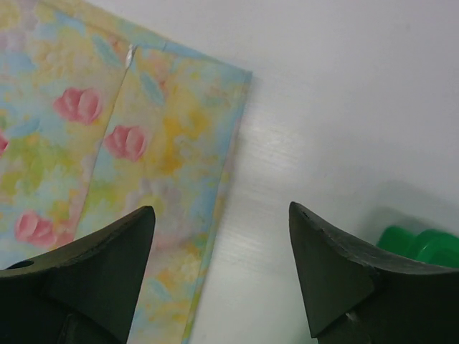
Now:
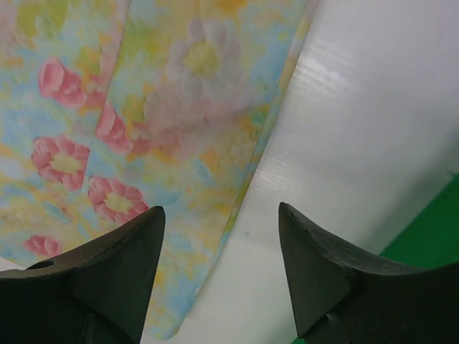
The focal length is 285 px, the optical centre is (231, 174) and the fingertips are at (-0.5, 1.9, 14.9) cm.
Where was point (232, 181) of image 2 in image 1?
[184, 295]
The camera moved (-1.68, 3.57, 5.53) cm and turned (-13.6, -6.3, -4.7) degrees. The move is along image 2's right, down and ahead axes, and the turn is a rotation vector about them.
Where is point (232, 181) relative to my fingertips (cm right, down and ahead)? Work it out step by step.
Same point in image 1: (184, 295)
Lens distortion: small
Corrected for the turn = (184, 295) rotated by (13.6, 6.3, 4.7) degrees = (212, 218)
Shift in y = 218 - 181 = 37 px
Pixels from centre = 218 - 174 = 44 px
Depth = (focal length * move down - pixels from centre * move ahead) / shift = (285 * 3.57 - 44 * 5.53) / 37 = (1017.45 - 243.32) / 37 = 774.13 / 37 = 20.9 cm
Right of the camera = (x - centre x) * depth / focal length = (232 - 231) * 20.9 / 285 = 0.1 cm
Down from the camera = (y - centre y) * depth / focal length = (181 - 174) * 20.9 / 285 = 0.5 cm
Offset = (right, down, depth) - fingertips = (0.1, 0.5, 20.9) - (-0.5, 1.9, 14.9) = (0.6, -1.4, 6.0) cm
If I closed now, would that point be between the fingertips? no
